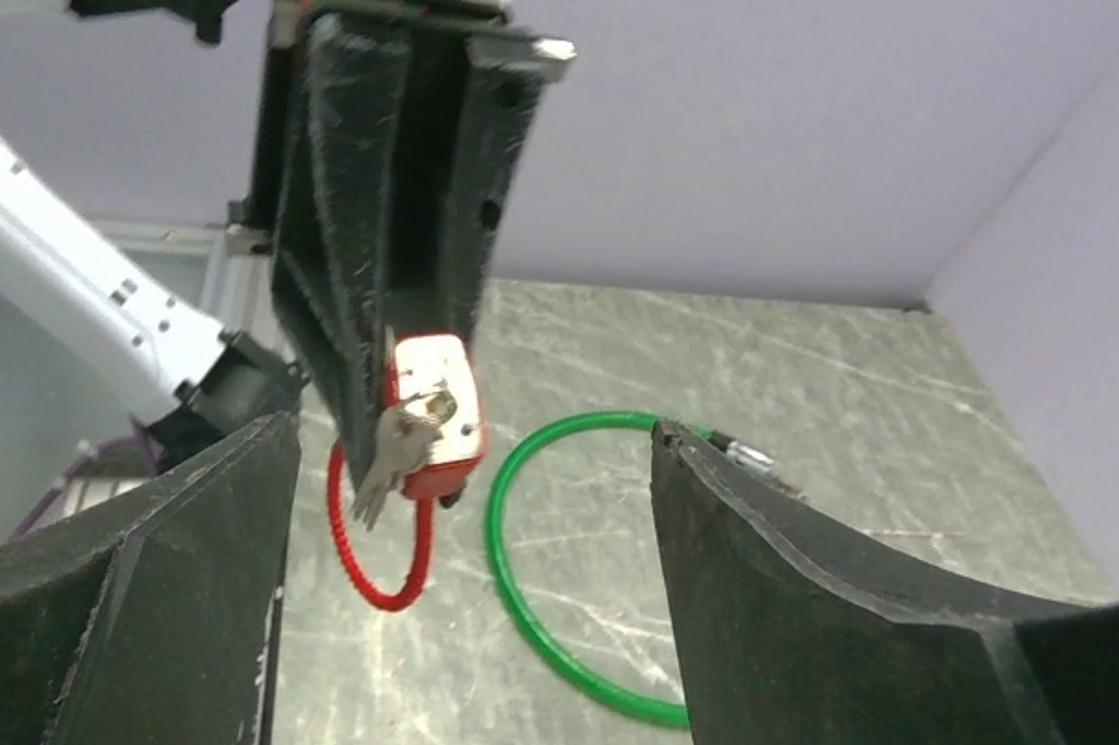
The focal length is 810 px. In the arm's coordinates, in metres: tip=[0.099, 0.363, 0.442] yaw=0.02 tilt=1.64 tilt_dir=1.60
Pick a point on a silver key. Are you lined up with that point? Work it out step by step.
Silver key: at (405, 431)
Where the gripper would land, going straight down: below the image
Gap right in the image ≈ -0.011 m
Gap up in the image ≈ 0.021 m
Image right, in the arm's axes = (cos(yaw), sin(yaw)) = (cos(0.02), sin(0.02)) = (1.000, 0.020)
Image up, in the arm's axes = (-sin(yaw), cos(yaw)) = (-0.020, 1.000)
Move = gap right × image right + gap up × image up = -0.011 × (1.000, 0.020) + 0.021 × (-0.020, 1.000) = (-0.011, 0.021) m
New position = tip + move = (0.099, 0.363) + (-0.011, 0.021) = (0.088, 0.384) m
Length of the move = √((-0.011)² + 0.021²) = 0.024 m
Lined up (within 0.02 m)? 0.024 ≥ 0.02, so no
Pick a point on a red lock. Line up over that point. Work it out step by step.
Red lock: at (433, 387)
Where the gripper would land, going straight down: below the image
Gap right in the image ≈ -0.005 m
Gap up in the image ≈ 0.031 m
Image right, in the arm's axes = (cos(yaw), sin(yaw)) = (cos(0.02), sin(0.02)) = (1.000, 0.020)
Image up, in the arm's axes = (-sin(yaw), cos(yaw)) = (-0.020, 1.000)
Move = gap right × image right + gap up × image up = -0.005 × (1.000, 0.020) + 0.031 × (-0.020, 1.000) = (-0.006, 0.031) m
New position = tip + move = (0.099, 0.363) + (-0.006, 0.031) = (0.093, 0.394) m
Length of the move = √((-0.006)² + 0.031²) = 0.032 m
Lined up before moving (within 0.02 m)? 0.032 ≥ 0.02, so no
